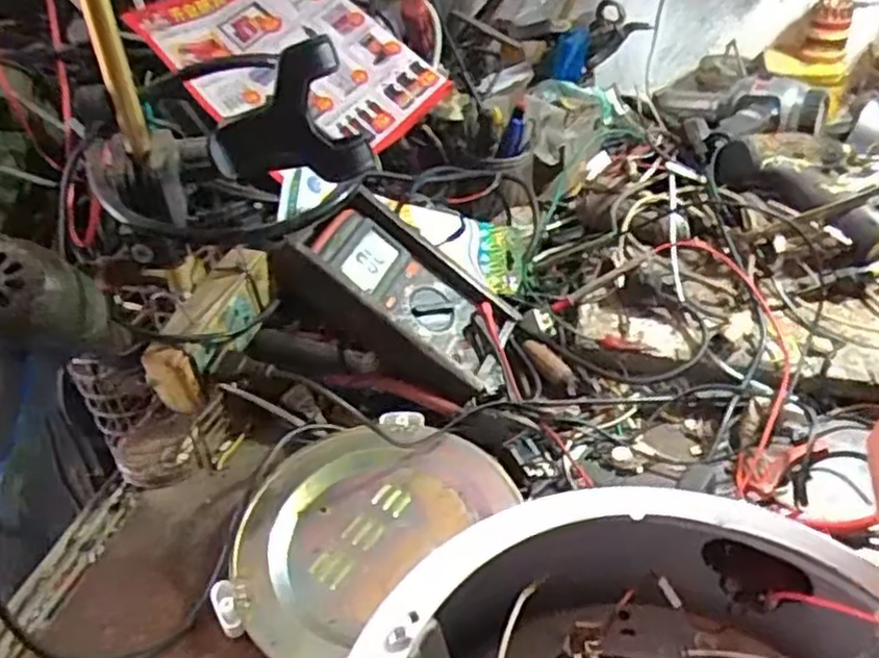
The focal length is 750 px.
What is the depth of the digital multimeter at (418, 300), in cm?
66.2
